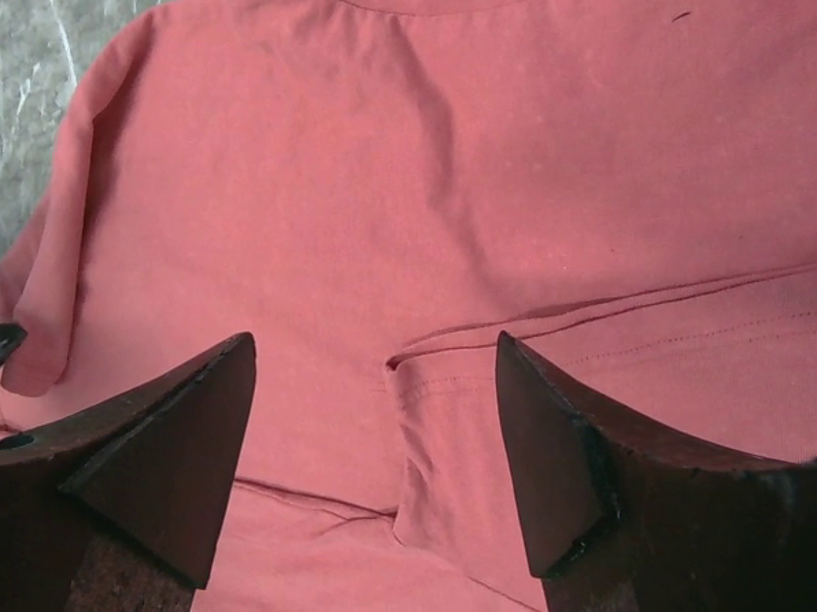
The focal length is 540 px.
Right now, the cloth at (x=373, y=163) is 11 cm from the gripper tips.
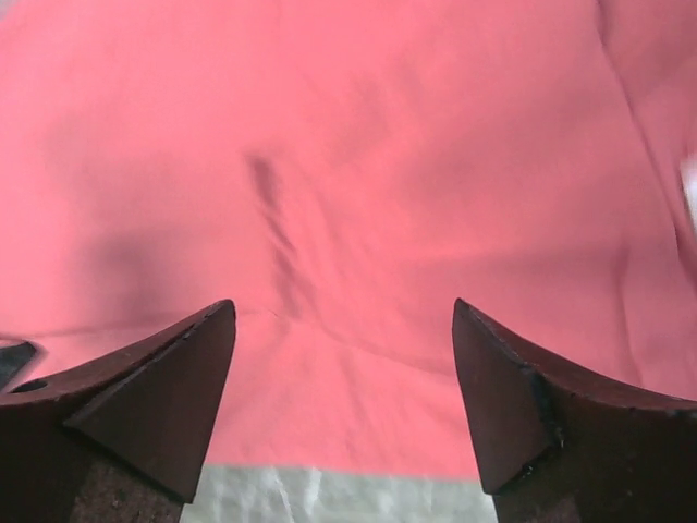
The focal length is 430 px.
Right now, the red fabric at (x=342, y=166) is 11 cm from the gripper tips.
